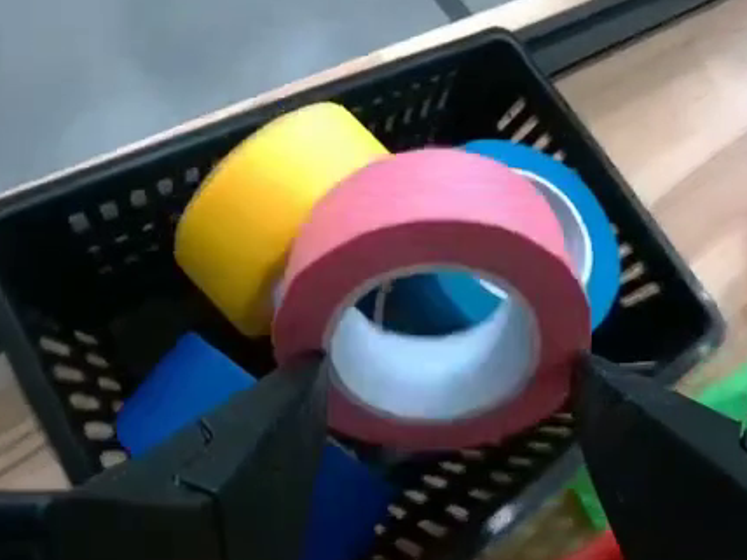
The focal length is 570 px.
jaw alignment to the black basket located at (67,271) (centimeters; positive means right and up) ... -9.0, 1.4
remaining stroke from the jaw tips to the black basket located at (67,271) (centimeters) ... 3.2
